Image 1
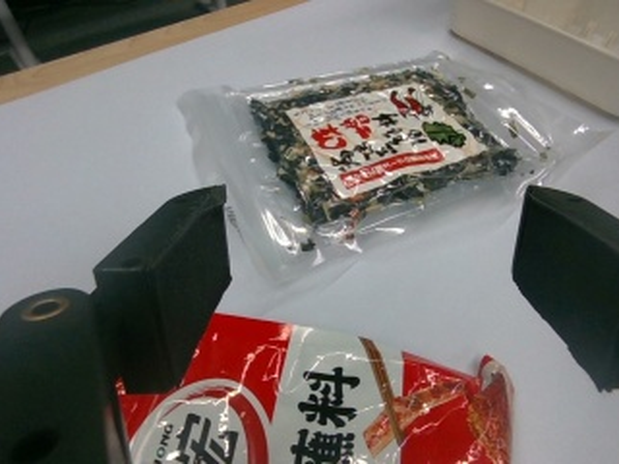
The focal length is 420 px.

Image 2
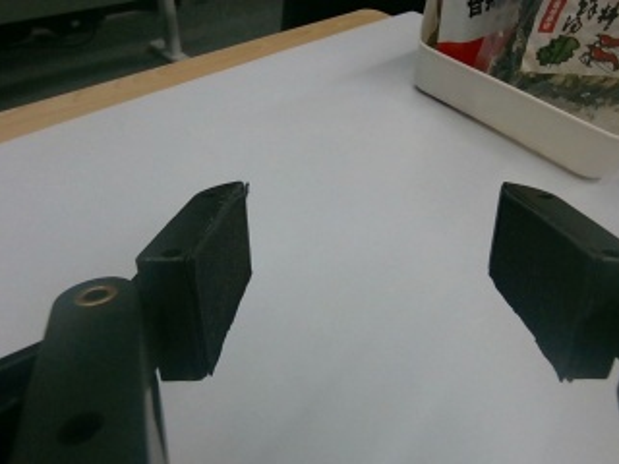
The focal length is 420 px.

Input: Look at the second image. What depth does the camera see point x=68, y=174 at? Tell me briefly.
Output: The camera is 305 mm from point x=68, y=174.
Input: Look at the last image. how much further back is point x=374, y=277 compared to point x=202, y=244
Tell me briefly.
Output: About 181 mm further away.
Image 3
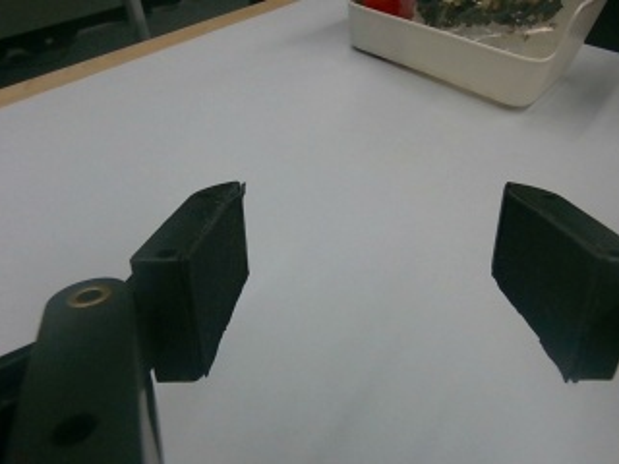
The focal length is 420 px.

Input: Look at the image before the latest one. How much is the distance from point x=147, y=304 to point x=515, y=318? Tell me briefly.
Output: I get 234 mm.
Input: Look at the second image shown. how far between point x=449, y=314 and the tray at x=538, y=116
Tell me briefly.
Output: I get 217 mm.
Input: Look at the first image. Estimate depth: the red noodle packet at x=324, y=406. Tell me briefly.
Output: Approximately 193 mm.
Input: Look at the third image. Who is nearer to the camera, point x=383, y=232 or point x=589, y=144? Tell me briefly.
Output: Point x=383, y=232 is closer to the camera.
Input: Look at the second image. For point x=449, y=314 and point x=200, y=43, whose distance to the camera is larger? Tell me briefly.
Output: That would be point x=200, y=43.
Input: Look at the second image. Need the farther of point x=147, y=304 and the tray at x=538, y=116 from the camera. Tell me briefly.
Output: It would be the tray at x=538, y=116.
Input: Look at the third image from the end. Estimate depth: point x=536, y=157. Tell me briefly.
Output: It's 295 mm away.
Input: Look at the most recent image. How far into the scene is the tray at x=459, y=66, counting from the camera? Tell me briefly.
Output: I'd say 384 mm.
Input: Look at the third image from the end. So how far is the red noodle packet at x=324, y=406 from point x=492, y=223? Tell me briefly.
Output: They're about 168 mm apart.
